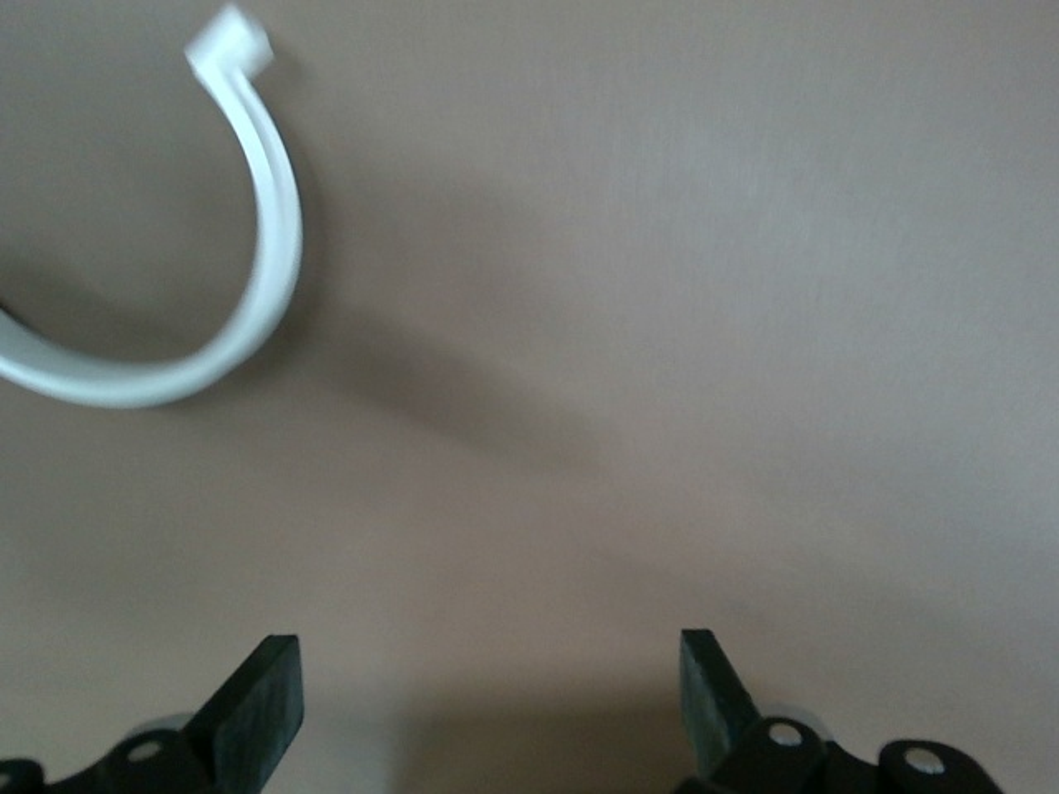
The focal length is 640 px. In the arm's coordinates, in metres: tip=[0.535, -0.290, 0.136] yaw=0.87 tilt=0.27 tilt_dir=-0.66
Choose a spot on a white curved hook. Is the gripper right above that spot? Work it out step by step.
White curved hook: at (229, 50)
Spot straight below the gripper: (508, 429)
Error right in the image ≈ -0.098 m
Error up in the image ≈ 0.158 m
Image right, in the arm's axes = (cos(yaw), sin(yaw)) = (cos(0.87), sin(0.87)) = (0.645, 0.764)
Image up, in the arm's axes = (-sin(yaw), cos(yaw)) = (-0.764, 0.645)
Move = error right * image right + error up * image up = -0.098 * (0.645, 0.764) + 0.158 * (-0.764, 0.645) = (-0.184, 0.027) m
Goal = tip + move = (0.535, -0.290) + (-0.184, 0.027) = (0.351, -0.263) m
Distance to move = sqrt((-0.184)^2 + 0.027^2) = 0.186 m
Lined up (within 0.02 m)? 0.186 >= 0.02, so no
